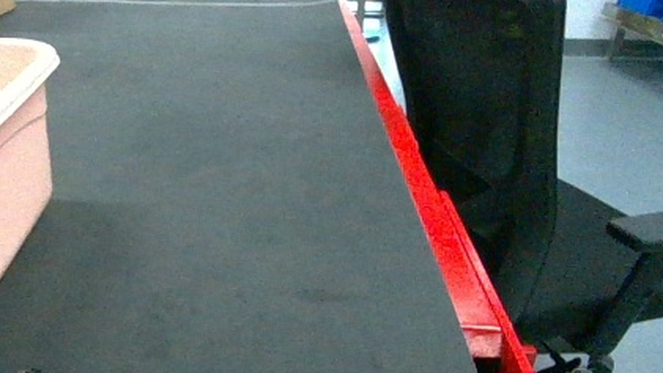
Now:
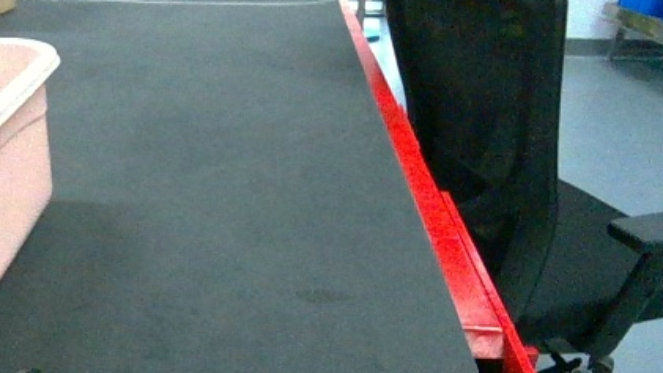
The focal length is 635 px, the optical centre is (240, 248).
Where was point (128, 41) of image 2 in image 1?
[128, 42]
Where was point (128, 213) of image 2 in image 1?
[127, 213]
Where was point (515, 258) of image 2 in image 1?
[514, 257]
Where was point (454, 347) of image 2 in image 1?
[452, 346]
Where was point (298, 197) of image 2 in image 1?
[297, 197]
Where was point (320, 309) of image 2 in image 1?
[319, 308]
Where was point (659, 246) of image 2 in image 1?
[657, 245]
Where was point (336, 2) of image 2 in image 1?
[335, 3]
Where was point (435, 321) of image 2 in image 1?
[434, 320]
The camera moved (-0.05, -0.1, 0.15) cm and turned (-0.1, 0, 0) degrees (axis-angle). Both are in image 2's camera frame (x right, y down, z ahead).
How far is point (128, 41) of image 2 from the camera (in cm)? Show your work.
Match in image 1: (128, 42)
Lens distortion: small
Corrected for the turn = (128, 42) rotated by (0.1, 0, 0) degrees = (128, 41)
Disparity in x = 128 − 128 = 0 px, too small to triangulate
Estimated depth ≈ 113.5 cm
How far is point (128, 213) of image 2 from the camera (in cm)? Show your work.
Match in image 1: (127, 213)
Lens distortion: small
Corrected for the turn = (127, 213) rotated by (0.1, 0, 0) degrees = (127, 212)
Disparity in x = 127 − 128 = -1 px, too small to triangulate
Estimated depth ≈ 59.7 cm
